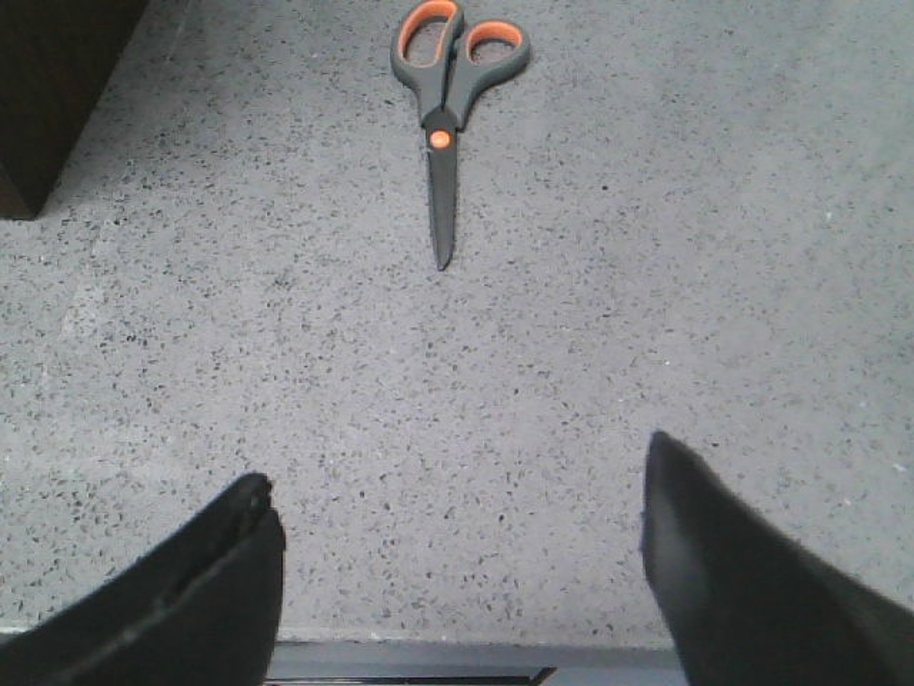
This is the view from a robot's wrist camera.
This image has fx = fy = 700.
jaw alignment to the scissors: Left: 0.009m; up: 0.059m
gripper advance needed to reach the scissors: 0.314m
